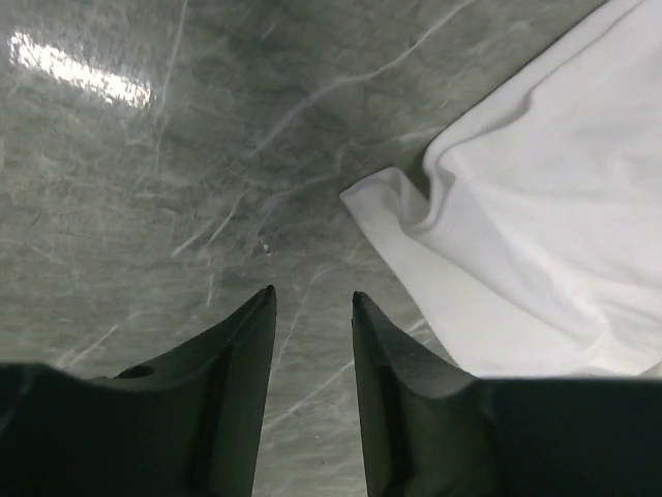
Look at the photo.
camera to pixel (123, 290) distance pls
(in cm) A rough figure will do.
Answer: It's about 18 centimeters away.
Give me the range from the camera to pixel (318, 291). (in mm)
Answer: Roughly 206 millimeters from the viewpoint.
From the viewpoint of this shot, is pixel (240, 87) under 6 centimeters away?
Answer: no
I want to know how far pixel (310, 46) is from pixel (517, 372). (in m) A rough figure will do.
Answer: 0.28 meters or so.
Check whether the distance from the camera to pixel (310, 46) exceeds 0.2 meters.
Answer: no
